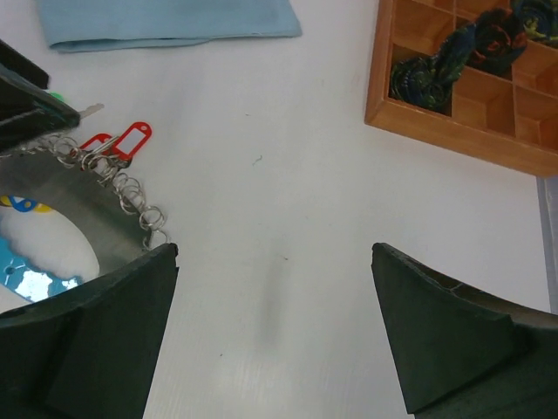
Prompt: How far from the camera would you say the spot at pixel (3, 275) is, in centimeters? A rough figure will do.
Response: The camera sees the spot at pixel (3, 275) at a depth of 29 cm.

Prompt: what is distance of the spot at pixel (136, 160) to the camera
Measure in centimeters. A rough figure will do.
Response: The spot at pixel (136, 160) lies at roughly 35 cm from the camera.

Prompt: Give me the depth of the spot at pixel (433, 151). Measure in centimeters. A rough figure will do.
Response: Relative to the camera, the spot at pixel (433, 151) sits at a depth of 43 cm.

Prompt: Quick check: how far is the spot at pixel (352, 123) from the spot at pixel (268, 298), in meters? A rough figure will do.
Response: Straight-line distance, the spot at pixel (352, 123) to the spot at pixel (268, 298): 0.23 m.

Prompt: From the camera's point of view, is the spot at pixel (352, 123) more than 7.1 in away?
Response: yep

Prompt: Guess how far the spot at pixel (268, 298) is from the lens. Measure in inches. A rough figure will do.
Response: The distance from the camera to the spot at pixel (268, 298) is 13 in.

